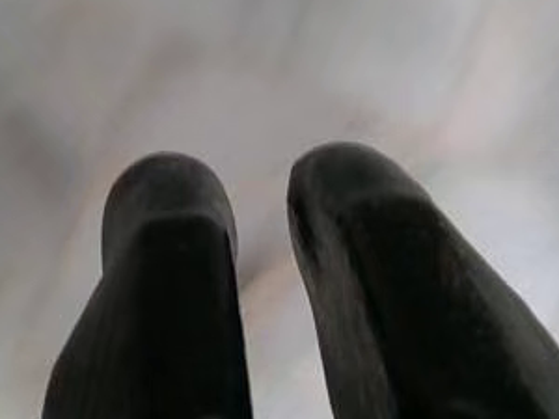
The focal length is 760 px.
Any idea how far the spot at x=49, y=123 is from the spot at x=95, y=27 in millimetres? Tell me briefly.
95 mm
How far off is the spot at x=49, y=123 from whoever took this picture in millimetres? Tell me briefly.
638 mm.
How far off is the spot at x=449, y=121 from whoever took this picture in millimetres? Answer in a sentence.
Its depth is about 680 mm.
distance from camera to the spot at x=15, y=148 in millimetres? Tell me briefly.
635 mm or so.
Find the distance between the spot at x=95, y=27 and the camera. Report lengths in millimetres. Tell me briefly.
Roughly 641 mm.
what depth is the spot at x=556, y=56 at
Report lengths in millimetres. Answer in a sentence.
The camera is 689 mm from the spot at x=556, y=56.
